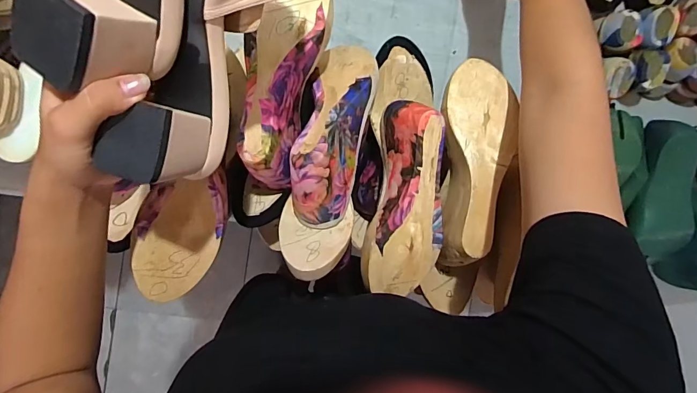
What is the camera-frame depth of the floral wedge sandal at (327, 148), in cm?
42.1
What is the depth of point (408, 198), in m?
0.40
